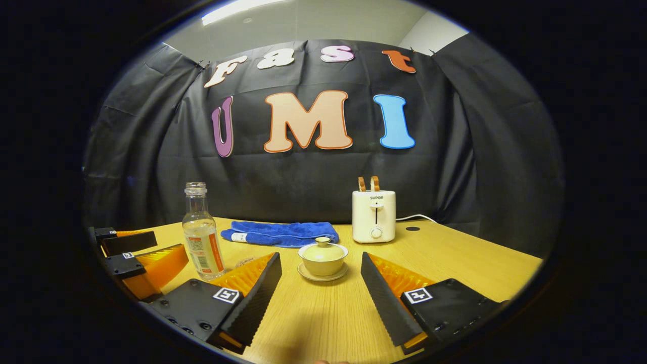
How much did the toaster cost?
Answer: I can't tell from the photo.
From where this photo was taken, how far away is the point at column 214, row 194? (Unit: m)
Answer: 0.685 m
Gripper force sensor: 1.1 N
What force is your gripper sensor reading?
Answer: My gripper force sensor reads 1.1 N.
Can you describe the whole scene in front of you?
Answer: I see a light wooden table with a clear bottle, a blue towel, a pale lidded cup on a saucer, and a white toaster with bread sticking out of it. Behind the table hangs a dark curtain with colourful letters spelling "Fast UMI". Black and orange gripper fingers reach in from the lower edges of the view.
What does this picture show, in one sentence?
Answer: It shows a fisheye view of a wooden tabletop with a few household items on it, in front of a dark curtain decorated with large letters.
